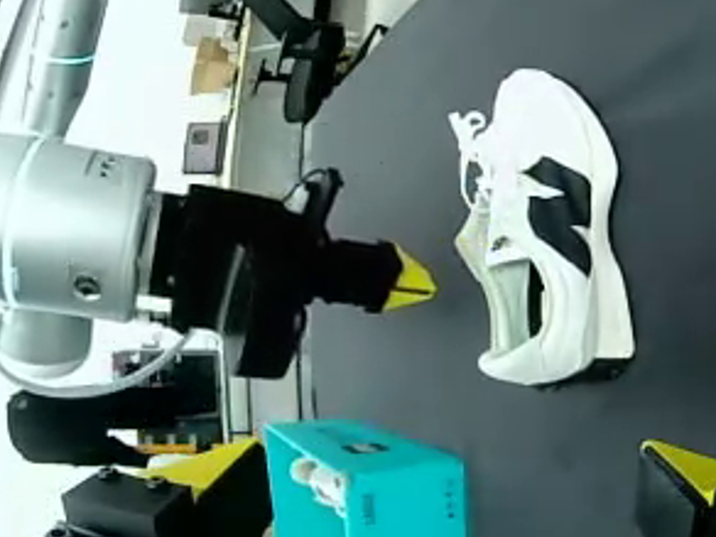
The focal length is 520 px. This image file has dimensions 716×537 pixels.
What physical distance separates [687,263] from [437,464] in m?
0.375

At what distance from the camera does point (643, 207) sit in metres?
0.366

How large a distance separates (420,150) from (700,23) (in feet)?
1.472

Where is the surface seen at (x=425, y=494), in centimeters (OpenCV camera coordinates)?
(7.0, 26.3, 56.1)

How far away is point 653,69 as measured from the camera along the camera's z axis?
0.353m

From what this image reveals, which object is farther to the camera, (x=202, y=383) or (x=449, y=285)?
(x=202, y=383)

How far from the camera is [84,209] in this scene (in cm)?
23.9

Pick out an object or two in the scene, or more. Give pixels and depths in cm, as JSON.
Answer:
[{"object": "shoe", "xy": [548, 229], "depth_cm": 37.3}]

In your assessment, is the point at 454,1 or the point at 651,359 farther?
the point at 454,1

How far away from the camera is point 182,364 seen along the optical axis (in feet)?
9.118

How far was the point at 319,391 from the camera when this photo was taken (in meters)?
1.089

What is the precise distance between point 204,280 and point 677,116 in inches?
14.07

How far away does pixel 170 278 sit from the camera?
282 mm

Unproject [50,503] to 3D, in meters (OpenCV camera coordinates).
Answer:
(-2.131, 1.536, 2.762)

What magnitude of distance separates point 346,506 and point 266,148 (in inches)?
129.17

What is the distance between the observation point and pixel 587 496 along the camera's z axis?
0.401 m

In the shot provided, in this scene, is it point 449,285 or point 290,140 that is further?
point 290,140

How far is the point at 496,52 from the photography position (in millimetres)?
558
